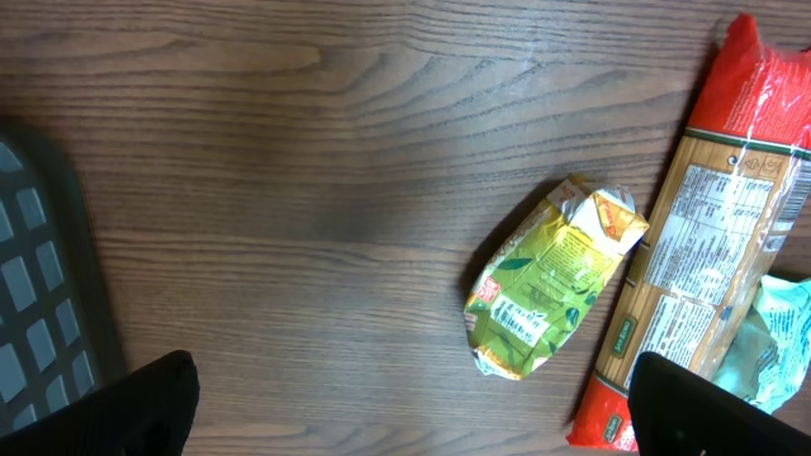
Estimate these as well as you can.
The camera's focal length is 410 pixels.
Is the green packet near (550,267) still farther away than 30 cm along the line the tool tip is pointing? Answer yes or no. no
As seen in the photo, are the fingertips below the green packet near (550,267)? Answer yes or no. yes
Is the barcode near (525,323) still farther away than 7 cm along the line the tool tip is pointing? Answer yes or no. yes
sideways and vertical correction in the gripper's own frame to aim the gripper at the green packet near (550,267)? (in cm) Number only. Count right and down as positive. 8.5, 5.6
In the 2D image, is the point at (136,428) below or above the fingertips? below
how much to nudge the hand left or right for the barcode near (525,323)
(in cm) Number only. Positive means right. 7.5
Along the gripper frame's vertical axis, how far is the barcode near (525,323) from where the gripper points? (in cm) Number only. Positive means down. 9.7
